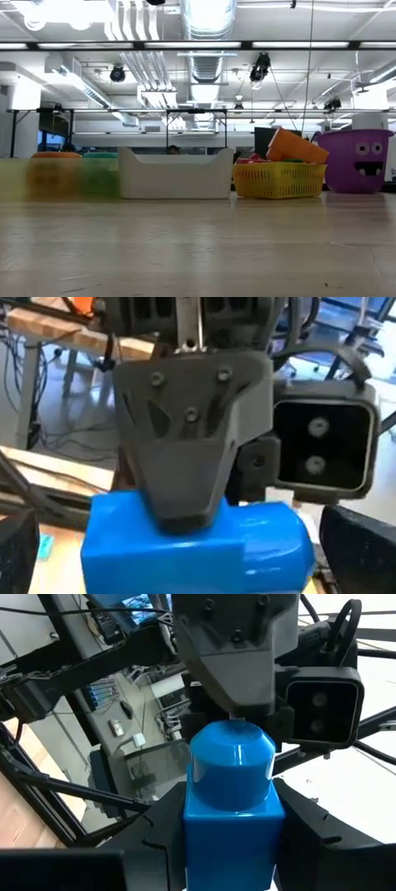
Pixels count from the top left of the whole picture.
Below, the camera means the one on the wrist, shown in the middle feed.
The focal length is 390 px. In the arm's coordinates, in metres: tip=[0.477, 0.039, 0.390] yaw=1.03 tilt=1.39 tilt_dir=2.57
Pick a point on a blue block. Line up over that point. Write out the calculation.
Blue block: at (189, 564)
Where the gripper would land: (189, 530)
Gap right in the image ≈ -0.003 m
Gap up in the image ≈ -0.020 m
Image right, in the arm's axes = (cos(yaw), sin(yaw)) = (cos(1.03), sin(1.03)) = (0.515, 0.857)
Image up, in the arm's axes = (-sin(yaw), cos(yaw)) = (-0.857, 0.515)
Move = gap right · image right + gap up · image up = -0.003 · (0.515, 0.857) + (-0.020) · (-0.857, 0.515) = (0.016, -0.013) m
Target = tip + move = (0.477, 0.039) + (0.016, -0.013) = (0.493, 0.026) m
Length of the move = √(0.016² + (-0.013)²) = 0.021 m
Already lined up (within 0.02 m)? 0.021 ≥ 0.02, so no
